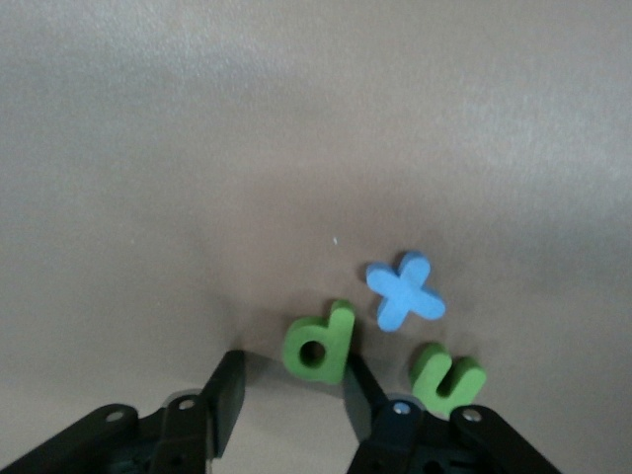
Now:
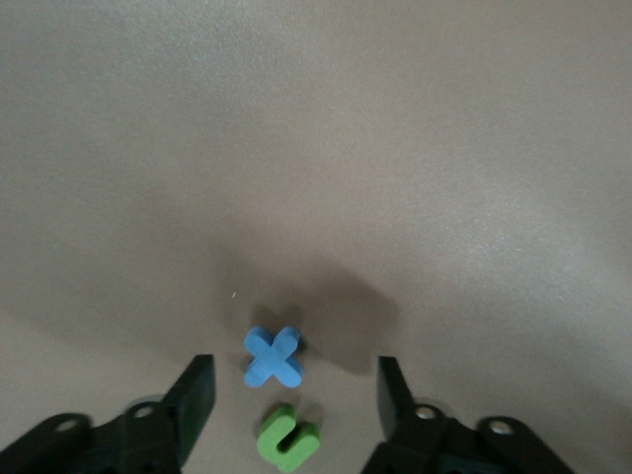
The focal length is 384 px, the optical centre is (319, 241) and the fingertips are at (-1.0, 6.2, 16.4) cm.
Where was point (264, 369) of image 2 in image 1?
[398, 307]
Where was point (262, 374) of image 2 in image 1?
[397, 314]
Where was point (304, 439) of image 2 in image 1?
[466, 375]
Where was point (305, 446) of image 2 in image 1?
[470, 382]
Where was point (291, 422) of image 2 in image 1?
[446, 359]
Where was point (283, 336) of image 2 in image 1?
[411, 261]
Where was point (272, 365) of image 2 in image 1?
[406, 300]
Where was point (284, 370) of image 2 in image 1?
[422, 301]
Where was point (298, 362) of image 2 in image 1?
[435, 287]
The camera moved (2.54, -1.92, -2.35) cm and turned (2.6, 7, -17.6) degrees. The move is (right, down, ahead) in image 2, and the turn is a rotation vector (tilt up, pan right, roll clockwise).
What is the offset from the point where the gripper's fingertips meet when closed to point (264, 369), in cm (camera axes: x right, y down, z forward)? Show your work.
Same point in image 1: (398, 307)
Lens distortion: small
Without the rotation = (398, 307) rotated by (-2.6, -7, 17.6) degrees = (325, 337)
Shift in x = 325 - 264 = 61 px
Pixels from centre = 325 - 319 = 6 px
Depth = (focal length × move right - pixels from centre × move ahead) / shift = (384 × 2.54 - 6 × (-2.35)) / 61 = (975.36 - (-14.1)) / 61 = 989.46 / 61 = 16.2 cm
Right of the camera = (x - centre x) × depth / focal length = (264 - 319) × 16.2 / 384 = -2.3 cm
Down from the camera = (y - centre y) × depth / focal length = (369 - 241) × 16.2 / 384 = 5.4 cm
Offset = (right, down, depth) - fingertips = (-2.3, 5.4, 16.2) - (-1.0, 6.2, 16.4) = (-1.3, -0.8, -0.2) cm
If I closed now, would that point be between the fingertips? yes
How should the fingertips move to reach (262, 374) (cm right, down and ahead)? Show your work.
Same point in image 1: (397, 314)
Lens distortion: small
Without the rotation = (397, 314) rotated by (-2.6, -7, 17.6) degrees = (322, 344)
Shift in x = 322 - 262 = 60 px
Pixels from centre = 322 - 319 = 3 px
Depth = (focal length × move right - pixels from centre × move ahead) / shift = (384 × 2.54 - 3 × (-2.35)) / 60 = (975.36 - (-7.05)) / 60 = 982.41 / 60 = 16.4 cm
Right of the camera = (x - centre x) × depth / focal length = (262 - 319) × 16.4 / 384 = -2.4 cm
Down from the camera = (y - centre y) × depth / focal length = (374 - 241) × 16.4 / 384 = 5.7 cm
Offset = (right, down, depth) - fingertips = (-2.4, 5.7, 16.4) - (-1.0, 6.2, 16.4) = (-1.4, -0.5, 0.0) cm
If I closed now, would that point be between the fingertips? yes
